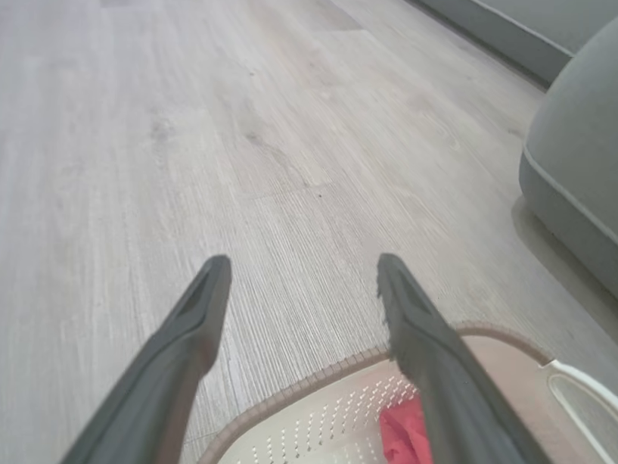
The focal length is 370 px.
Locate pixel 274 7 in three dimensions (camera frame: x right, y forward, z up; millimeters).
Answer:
(-115, 1181, 742)

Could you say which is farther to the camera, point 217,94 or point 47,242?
point 217,94

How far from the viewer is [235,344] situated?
17.60 inches

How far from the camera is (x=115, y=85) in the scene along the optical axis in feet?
2.614

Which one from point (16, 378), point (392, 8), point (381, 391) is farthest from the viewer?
point (392, 8)

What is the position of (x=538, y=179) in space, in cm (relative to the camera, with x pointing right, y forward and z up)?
(33.1, 52.0, 7.6)

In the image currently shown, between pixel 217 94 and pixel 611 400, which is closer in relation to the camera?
pixel 611 400

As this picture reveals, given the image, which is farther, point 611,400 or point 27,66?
point 27,66

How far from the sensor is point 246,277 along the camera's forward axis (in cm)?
50.6

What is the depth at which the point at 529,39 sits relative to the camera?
0.902m

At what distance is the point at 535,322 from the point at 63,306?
2.018 ft

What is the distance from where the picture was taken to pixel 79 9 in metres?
1.058

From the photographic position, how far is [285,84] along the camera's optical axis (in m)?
0.856

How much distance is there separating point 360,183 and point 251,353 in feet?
1.146

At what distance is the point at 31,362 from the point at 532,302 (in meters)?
0.642

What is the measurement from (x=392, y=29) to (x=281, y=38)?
0.370 meters

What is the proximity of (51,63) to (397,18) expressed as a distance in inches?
40.22

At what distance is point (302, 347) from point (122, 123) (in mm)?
565

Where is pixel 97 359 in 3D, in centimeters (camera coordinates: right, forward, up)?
(-24.3, 42.2, -14.6)

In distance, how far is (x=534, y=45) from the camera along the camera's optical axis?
89.6 cm

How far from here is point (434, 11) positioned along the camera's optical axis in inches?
49.53

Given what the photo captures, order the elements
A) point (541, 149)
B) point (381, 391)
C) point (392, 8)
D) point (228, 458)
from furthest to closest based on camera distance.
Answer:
point (392, 8) > point (541, 149) > point (381, 391) > point (228, 458)

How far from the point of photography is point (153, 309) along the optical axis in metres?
0.466
